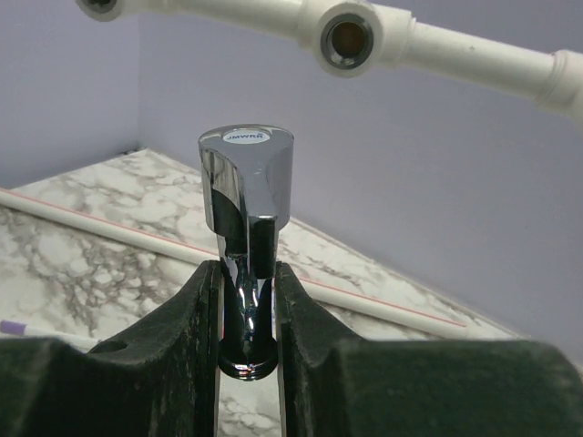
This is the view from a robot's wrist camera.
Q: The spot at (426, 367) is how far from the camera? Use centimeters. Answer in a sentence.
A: The range from the camera to the spot at (426, 367) is 3.4 cm.
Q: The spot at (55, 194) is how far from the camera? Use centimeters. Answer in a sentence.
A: The range from the camera to the spot at (55, 194) is 67.7 cm.
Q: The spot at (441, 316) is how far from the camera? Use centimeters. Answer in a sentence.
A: The range from the camera to the spot at (441, 316) is 63.6 cm.
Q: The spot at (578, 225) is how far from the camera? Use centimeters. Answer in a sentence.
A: The range from the camera to the spot at (578, 225) is 55.2 cm.
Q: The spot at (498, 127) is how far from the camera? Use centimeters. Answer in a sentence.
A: The range from the camera to the spot at (498, 127) is 55.3 cm.
